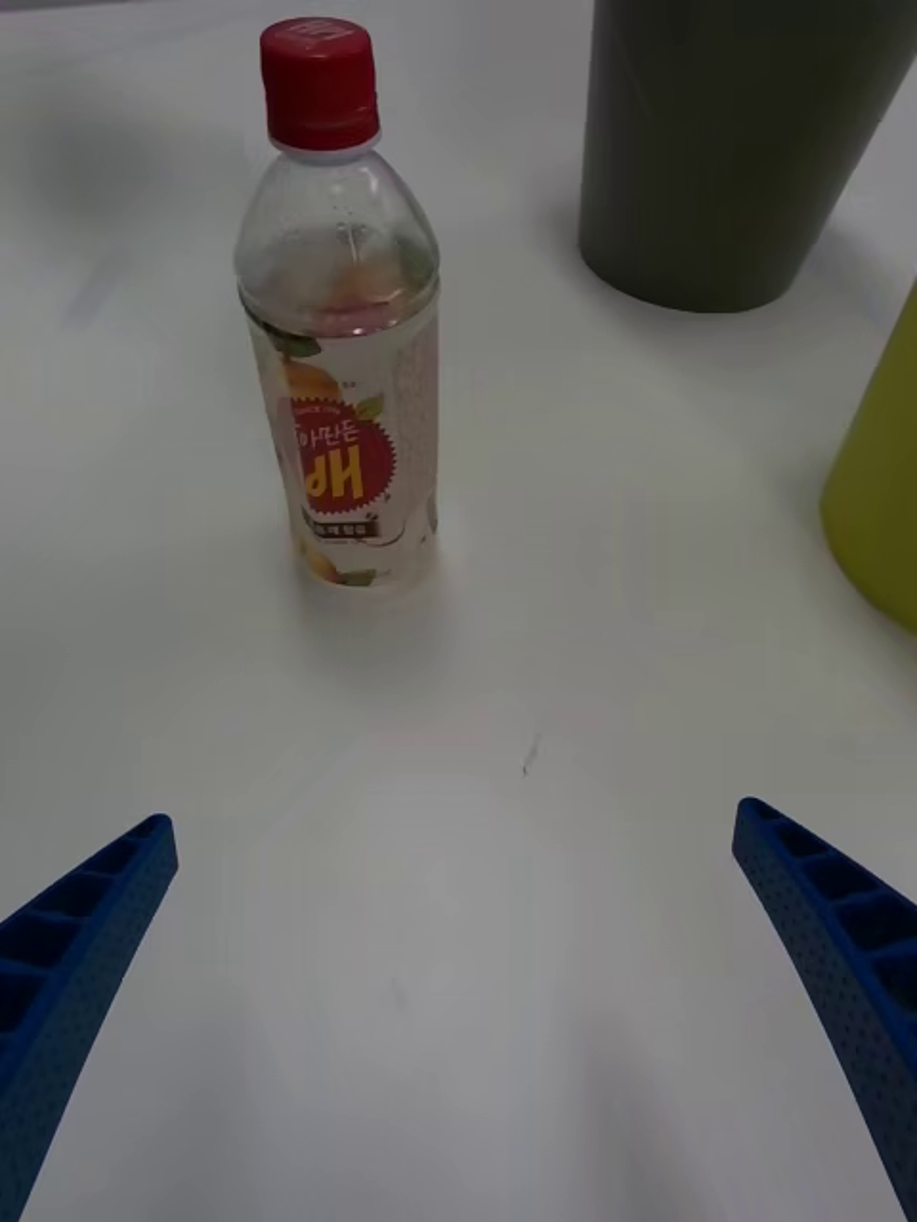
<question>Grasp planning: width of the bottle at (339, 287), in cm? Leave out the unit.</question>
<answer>6</answer>
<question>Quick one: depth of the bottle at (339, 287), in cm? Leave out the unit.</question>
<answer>22</answer>
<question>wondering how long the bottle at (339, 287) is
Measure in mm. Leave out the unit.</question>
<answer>199</answer>
